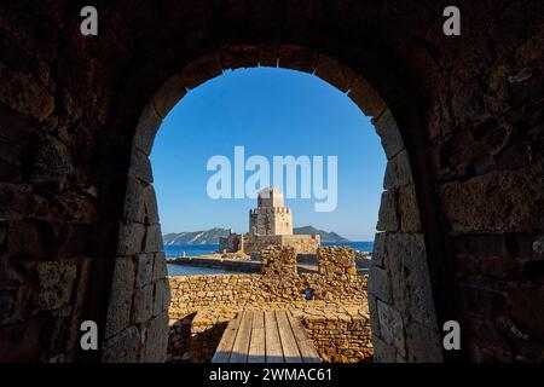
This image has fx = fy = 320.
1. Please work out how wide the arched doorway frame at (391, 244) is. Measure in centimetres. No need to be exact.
283 cm
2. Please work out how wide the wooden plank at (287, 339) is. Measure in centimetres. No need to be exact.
20 cm
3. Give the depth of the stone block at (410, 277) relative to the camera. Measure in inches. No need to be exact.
108 in
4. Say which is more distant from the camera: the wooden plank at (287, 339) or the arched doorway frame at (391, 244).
The wooden plank
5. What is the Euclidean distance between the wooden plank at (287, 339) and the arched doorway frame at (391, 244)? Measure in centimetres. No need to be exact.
262 cm
